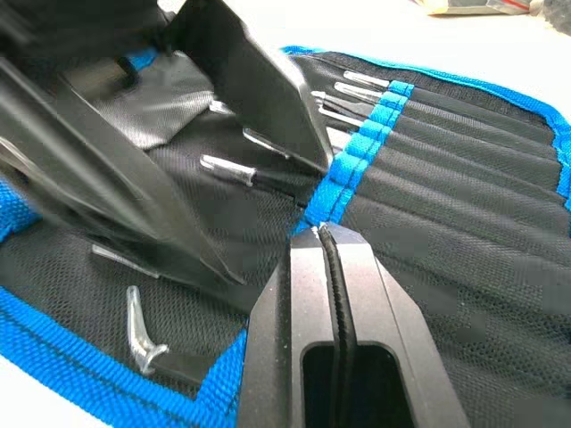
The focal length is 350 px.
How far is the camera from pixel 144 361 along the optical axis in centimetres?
8.5

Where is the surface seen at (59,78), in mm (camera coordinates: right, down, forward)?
(-54, -32, 81)

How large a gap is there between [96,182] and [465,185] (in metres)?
0.129

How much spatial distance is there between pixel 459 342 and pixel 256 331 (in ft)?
0.210

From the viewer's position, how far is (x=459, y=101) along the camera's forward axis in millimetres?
190

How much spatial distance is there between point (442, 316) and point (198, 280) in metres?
0.070

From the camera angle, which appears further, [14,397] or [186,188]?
[186,188]

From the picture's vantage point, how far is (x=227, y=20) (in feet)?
0.368

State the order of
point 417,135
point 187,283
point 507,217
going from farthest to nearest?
point 417,135 > point 507,217 > point 187,283

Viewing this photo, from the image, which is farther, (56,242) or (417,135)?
(417,135)

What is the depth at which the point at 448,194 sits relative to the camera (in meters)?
0.131

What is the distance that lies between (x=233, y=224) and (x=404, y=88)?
13.8 cm

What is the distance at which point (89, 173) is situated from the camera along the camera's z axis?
0.072m

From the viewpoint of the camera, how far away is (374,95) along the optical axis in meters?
0.190

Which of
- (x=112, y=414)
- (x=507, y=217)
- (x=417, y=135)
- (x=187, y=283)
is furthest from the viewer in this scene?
(x=417, y=135)

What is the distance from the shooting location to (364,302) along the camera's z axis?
2.47 inches

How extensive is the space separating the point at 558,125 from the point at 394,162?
0.103 m

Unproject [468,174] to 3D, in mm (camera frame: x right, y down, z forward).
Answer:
(76, -15, 142)

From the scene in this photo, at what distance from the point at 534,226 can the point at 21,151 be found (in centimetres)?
15.1

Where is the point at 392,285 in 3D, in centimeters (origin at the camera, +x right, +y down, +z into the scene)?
(2.1, 1.4, 6.7)

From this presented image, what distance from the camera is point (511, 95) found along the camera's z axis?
0.195m

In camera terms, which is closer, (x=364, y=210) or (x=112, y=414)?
(x=112, y=414)

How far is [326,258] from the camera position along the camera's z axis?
7.3cm
